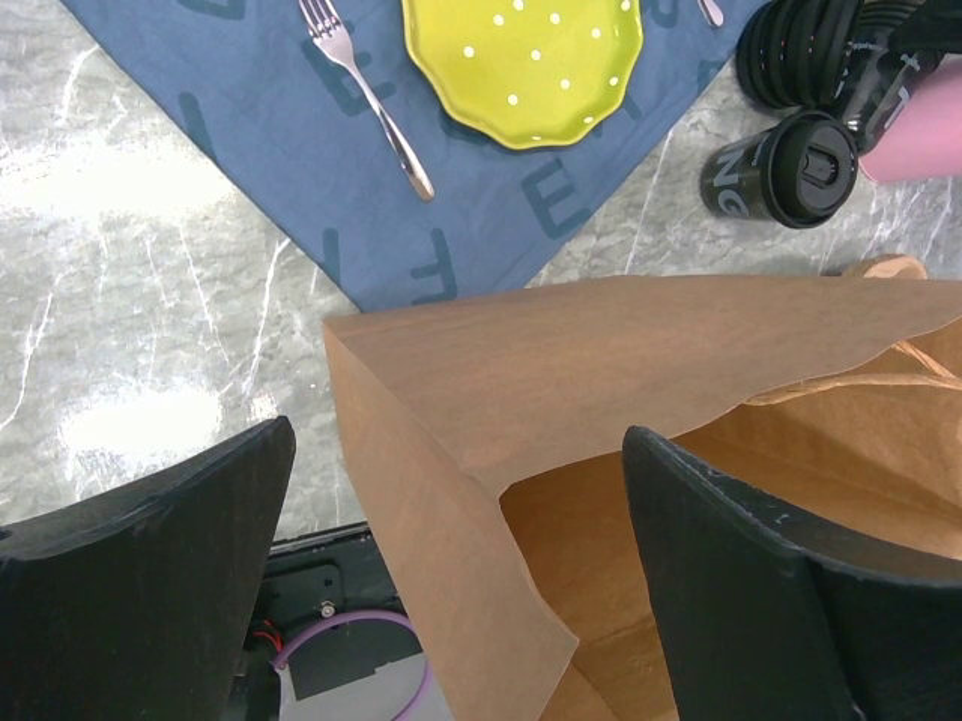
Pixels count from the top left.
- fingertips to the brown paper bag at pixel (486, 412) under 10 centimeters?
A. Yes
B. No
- A.
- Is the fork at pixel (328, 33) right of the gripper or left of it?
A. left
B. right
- A.
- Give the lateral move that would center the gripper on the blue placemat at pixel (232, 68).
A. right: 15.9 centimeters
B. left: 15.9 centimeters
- B.
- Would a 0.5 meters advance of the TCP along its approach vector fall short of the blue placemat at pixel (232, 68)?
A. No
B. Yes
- A.
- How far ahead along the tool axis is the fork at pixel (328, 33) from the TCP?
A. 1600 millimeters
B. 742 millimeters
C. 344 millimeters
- C.
